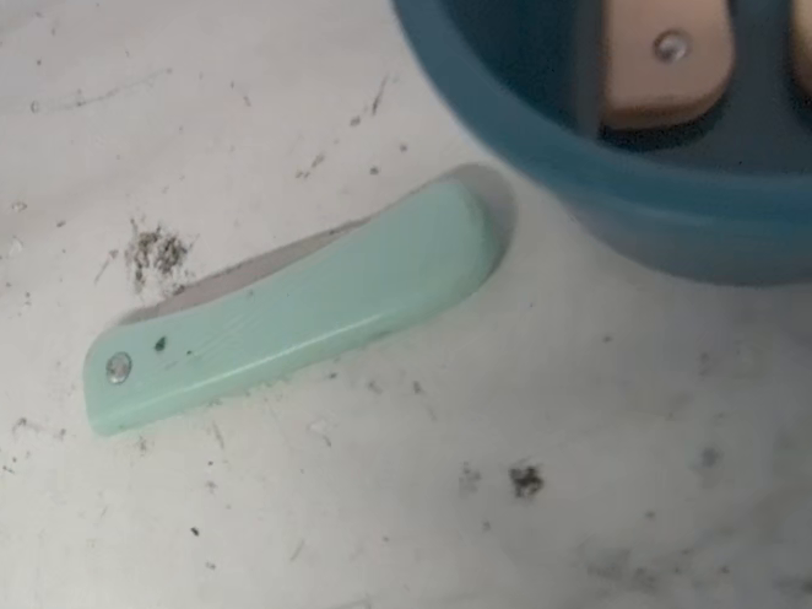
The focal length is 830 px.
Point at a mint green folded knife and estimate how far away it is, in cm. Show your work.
Position in the image: (298, 308)
Endpoints: (84, 401), (514, 211)
Apparent size = sqrt((514 - 84)^2 + (401 - 211)^2) = 470 px
Physical size ≈ 10.0 cm
Depth = focal length * physical size / apparent size = 830 * 10.0 / 470 = 17.7 cm
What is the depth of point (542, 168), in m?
0.097
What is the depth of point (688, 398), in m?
0.145
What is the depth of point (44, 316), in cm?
21.1
